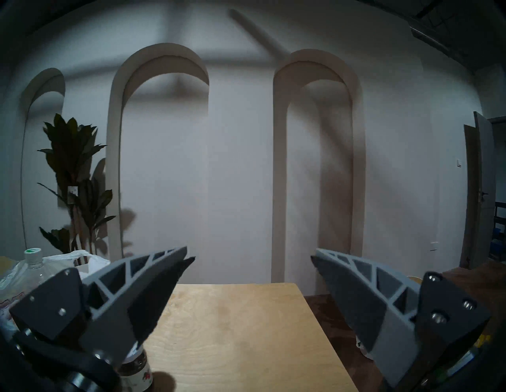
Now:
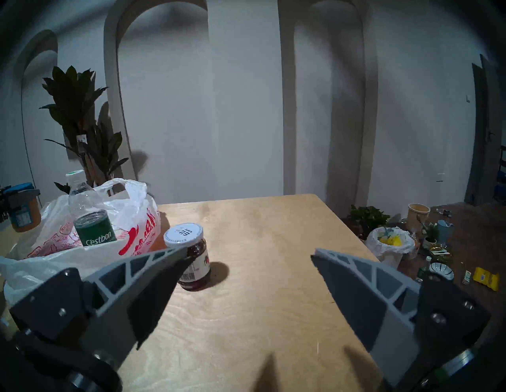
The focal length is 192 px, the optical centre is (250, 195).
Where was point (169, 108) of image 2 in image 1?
[165, 171]
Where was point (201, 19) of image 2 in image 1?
[203, 92]
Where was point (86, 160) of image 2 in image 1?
[74, 212]
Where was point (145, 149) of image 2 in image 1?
[135, 208]
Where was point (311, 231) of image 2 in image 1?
[282, 339]
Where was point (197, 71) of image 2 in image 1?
[195, 140]
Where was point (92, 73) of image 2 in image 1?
[94, 128]
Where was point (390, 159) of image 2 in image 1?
[381, 232]
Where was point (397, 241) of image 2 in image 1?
hidden
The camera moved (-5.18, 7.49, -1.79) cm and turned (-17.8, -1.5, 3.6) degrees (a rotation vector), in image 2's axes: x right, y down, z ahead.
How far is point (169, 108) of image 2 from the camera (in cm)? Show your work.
Same point in image 1: (165, 171)
Lens distortion: small
Without the rotation = (165, 171) rotated by (17.8, 1.5, -3.6) degrees = (160, 112)
Disparity in x = 160 − 169 = -9 px, too small to triangulate
Estimated depth ≈ 149.6 cm
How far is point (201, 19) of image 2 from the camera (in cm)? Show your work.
Same point in image 1: (203, 92)
Lens distortion: too large to triangulate
Estimated depth ≈ 127.1 cm
